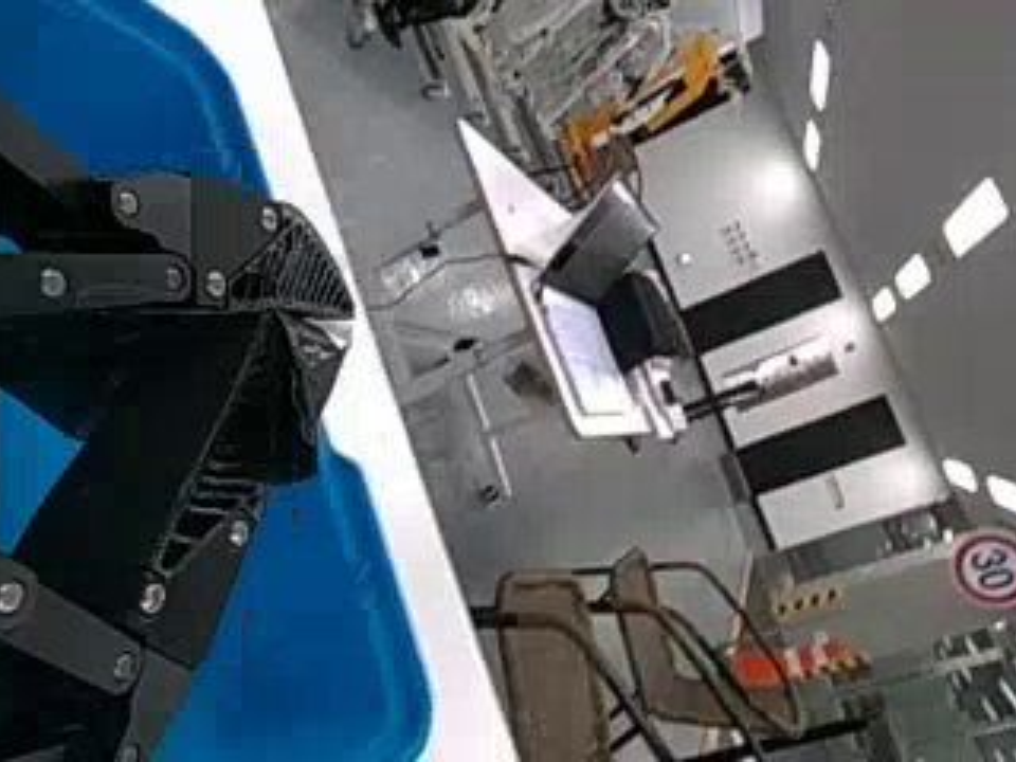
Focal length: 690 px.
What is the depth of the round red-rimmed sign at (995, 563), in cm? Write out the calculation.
True size ≈ 47.7 cm
Edges: (995, 531), (995, 608)
Size in the image = 608 − 531 = 77 px
Distance from the camera = focal length × true size ÷ size in the image = 690 × 47.7 ÷ 77 = 427.4 cm
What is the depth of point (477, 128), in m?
4.03
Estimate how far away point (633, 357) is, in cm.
149.3
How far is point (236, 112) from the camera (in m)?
0.32
